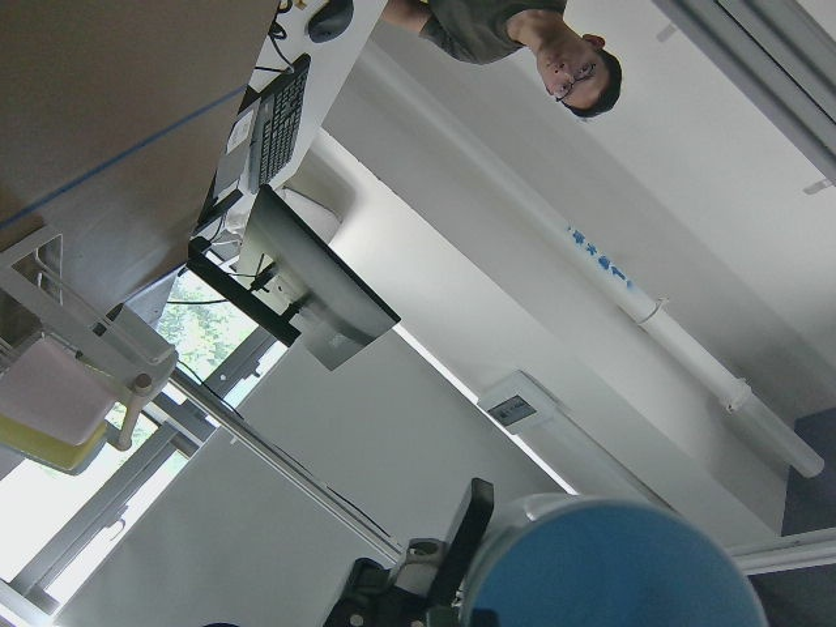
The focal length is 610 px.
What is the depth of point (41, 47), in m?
0.396
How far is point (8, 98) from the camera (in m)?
0.406
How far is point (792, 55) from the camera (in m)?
0.438
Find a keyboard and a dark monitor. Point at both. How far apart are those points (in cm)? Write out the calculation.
Keyboard: at (280, 110), depth: about 118.2 cm
Dark monitor: at (301, 290), depth: about 115.2 cm
Difference across the image: about 35.5 cm
Depth difference = 118.2 - 115.2 = 3.0 cm
Straight-line distance = sqrt(difference across the image^2 + depth difference^2) = sqrt(35.5^2 + 3.0^2) = 35.6 cm
